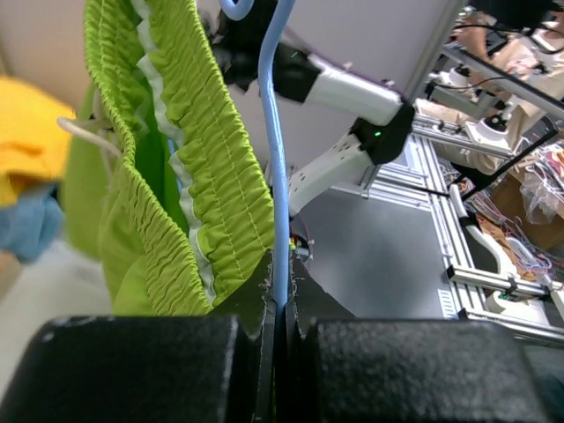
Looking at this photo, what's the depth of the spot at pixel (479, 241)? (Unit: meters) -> 0.978
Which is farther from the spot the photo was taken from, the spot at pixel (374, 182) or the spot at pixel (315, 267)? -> spot at pixel (374, 182)
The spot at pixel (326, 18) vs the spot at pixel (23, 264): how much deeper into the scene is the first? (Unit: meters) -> 0.096
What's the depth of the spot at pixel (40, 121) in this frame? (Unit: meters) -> 0.708
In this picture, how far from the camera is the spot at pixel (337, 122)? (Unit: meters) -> 0.913
